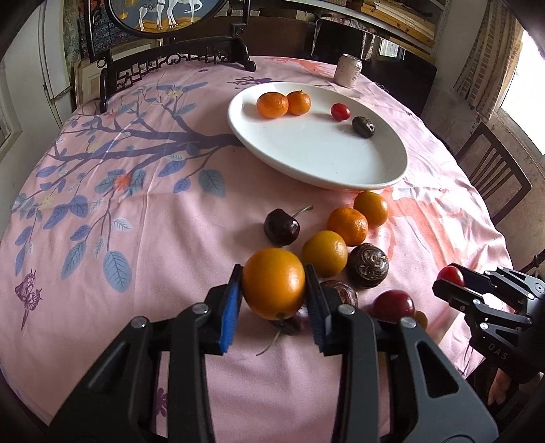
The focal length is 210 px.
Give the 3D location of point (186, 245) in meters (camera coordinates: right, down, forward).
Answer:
(-0.073, 0.025, 0.166)

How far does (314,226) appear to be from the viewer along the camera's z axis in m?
0.194

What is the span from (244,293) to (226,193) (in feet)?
0.400

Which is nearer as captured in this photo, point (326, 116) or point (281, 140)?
point (281, 140)

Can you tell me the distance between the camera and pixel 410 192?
24.7 centimetres

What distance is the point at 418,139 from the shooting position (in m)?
0.346

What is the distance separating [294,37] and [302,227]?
1204mm

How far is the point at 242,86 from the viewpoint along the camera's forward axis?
0.352 metres

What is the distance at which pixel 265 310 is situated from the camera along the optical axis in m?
0.096

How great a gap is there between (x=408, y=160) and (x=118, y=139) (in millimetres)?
422

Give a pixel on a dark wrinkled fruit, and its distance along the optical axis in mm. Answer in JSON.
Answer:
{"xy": [362, 126], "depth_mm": 283}

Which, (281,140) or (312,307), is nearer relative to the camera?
(312,307)

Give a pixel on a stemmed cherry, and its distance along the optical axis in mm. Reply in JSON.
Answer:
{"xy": [281, 227], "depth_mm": 166}

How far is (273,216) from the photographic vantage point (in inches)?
6.73

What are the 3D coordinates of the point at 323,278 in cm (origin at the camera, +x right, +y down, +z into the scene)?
(4.1, 5.0, 16.1)

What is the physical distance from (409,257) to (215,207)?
0.209 meters

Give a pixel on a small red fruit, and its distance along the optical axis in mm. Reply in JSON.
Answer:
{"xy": [340, 112], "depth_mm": 296}

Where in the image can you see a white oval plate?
(306, 163)

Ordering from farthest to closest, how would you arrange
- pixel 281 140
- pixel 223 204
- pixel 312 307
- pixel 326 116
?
pixel 326 116 → pixel 281 140 → pixel 223 204 → pixel 312 307

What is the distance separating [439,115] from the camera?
3.515 feet

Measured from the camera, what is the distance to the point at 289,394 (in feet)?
0.352
